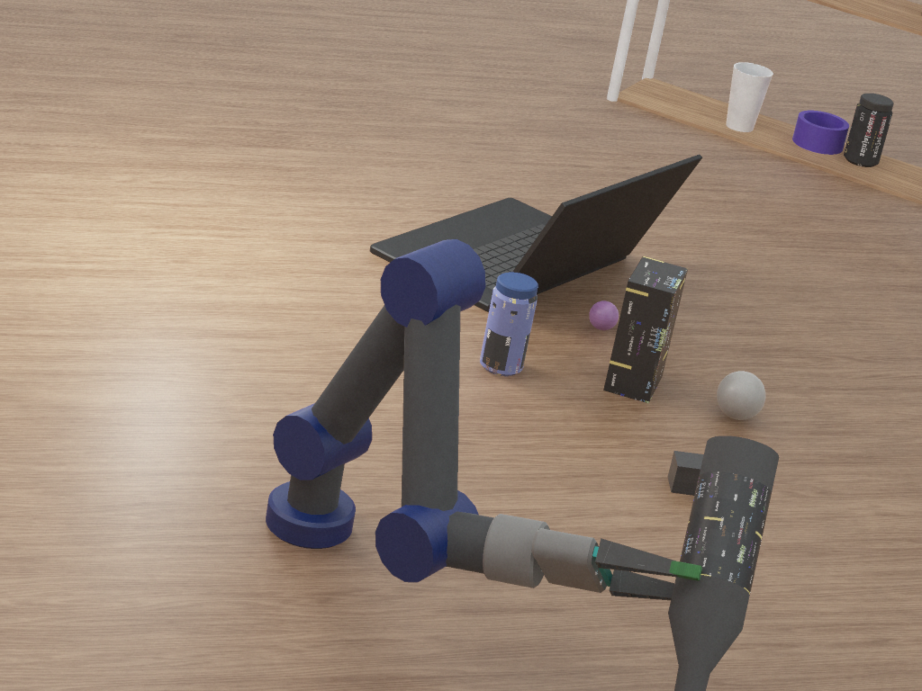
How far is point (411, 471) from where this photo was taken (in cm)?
219.9

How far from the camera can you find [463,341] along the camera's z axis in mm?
2955

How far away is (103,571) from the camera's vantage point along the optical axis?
90.88 inches

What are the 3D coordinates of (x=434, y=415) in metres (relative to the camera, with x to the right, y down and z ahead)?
(-0.028, 0.073, 2.199)

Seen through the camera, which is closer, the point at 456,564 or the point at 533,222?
the point at 456,564

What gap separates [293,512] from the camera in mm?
2415

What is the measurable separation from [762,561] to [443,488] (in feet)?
1.779

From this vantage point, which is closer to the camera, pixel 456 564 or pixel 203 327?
pixel 456 564

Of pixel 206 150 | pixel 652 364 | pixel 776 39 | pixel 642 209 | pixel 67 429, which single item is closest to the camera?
pixel 67 429

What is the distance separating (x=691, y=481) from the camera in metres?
2.667

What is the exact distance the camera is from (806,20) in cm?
463.5

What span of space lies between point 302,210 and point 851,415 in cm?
90.4

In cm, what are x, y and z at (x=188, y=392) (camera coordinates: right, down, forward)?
(-34.8, 6.0, 269.4)

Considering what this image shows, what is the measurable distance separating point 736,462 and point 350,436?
1.529 feet

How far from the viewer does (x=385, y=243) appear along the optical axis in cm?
317.7

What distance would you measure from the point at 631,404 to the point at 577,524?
346 millimetres

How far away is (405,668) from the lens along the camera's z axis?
2.244 metres
